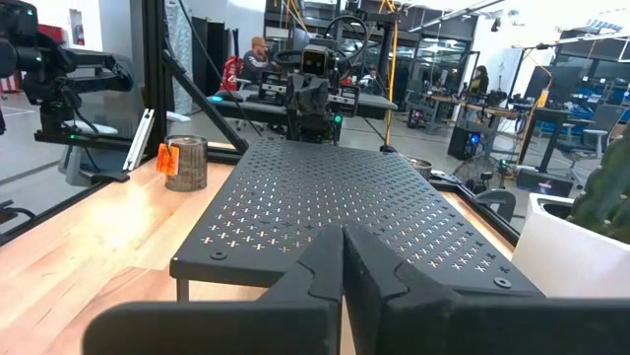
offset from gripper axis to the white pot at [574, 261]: Right: 22.9 cm / down: 11.6 cm
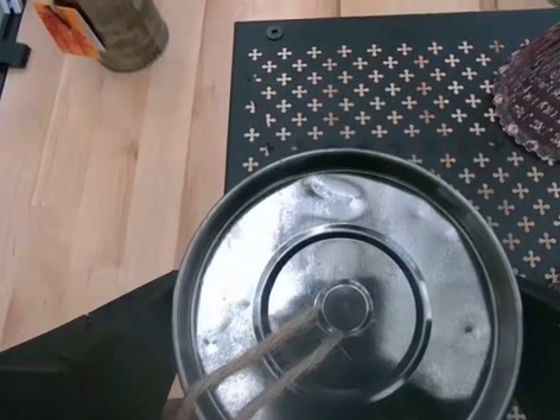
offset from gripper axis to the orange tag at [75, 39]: Left: 20.5 cm / up: 8.2 cm
